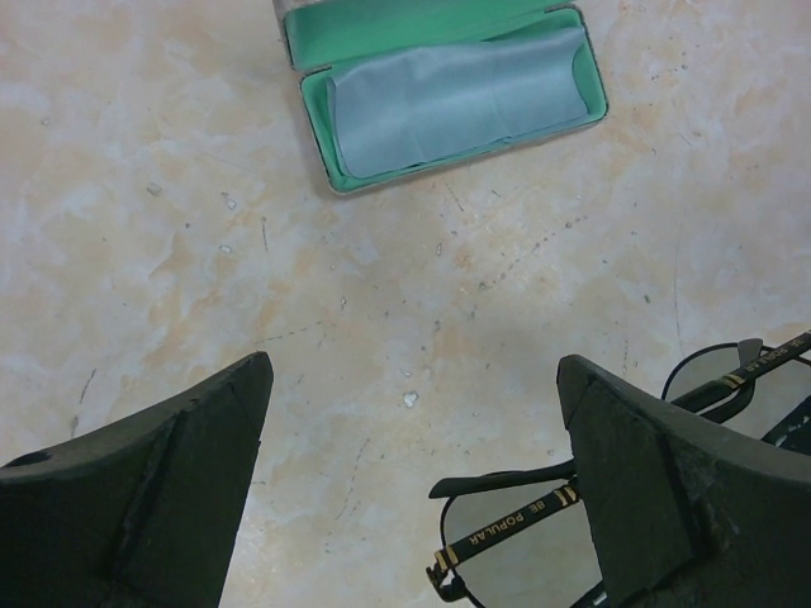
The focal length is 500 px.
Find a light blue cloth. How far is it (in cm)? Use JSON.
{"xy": [423, 104], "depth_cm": 26.5}
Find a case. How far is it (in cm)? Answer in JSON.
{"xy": [333, 37], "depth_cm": 23.0}
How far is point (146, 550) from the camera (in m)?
0.082
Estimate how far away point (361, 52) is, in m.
0.245
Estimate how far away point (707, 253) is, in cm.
29.9
